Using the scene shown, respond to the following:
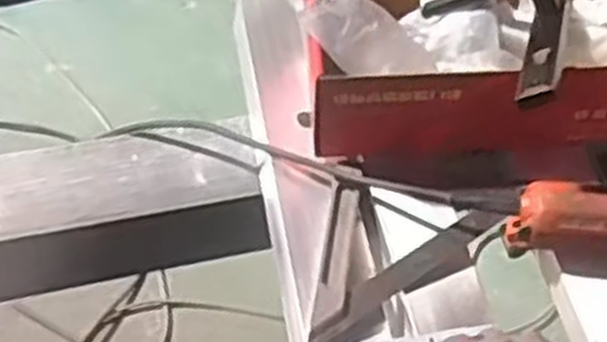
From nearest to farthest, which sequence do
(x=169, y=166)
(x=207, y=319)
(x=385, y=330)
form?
(x=385, y=330)
(x=169, y=166)
(x=207, y=319)

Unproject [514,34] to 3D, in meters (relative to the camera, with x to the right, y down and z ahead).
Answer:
(0.189, -0.123, 0.826)

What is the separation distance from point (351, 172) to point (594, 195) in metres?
0.214

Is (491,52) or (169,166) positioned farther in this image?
(169,166)

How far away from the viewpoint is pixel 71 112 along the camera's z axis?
1667mm

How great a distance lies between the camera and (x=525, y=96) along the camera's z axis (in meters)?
0.694

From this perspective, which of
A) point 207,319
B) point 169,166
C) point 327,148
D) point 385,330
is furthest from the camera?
point 207,319

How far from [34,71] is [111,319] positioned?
536 mm

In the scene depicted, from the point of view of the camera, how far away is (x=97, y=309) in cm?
142.5

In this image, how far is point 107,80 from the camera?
67.53 inches

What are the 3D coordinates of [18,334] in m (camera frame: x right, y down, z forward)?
(-0.406, 0.237, 1.407)

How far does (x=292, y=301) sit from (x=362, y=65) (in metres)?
0.203

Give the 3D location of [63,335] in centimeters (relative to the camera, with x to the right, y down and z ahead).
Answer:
(-34.2, 23.9, 139.8)

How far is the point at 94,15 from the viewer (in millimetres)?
1811

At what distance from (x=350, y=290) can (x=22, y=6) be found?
4.213 feet

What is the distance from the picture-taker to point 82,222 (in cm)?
89.4

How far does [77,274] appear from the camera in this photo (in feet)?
3.313

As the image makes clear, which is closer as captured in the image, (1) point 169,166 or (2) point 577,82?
(2) point 577,82

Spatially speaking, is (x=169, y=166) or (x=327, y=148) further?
(x=169, y=166)

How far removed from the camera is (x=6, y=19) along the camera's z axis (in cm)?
179.2

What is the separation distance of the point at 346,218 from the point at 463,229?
3.99 inches

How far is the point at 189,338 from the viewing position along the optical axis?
1379mm

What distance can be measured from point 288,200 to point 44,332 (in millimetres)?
721
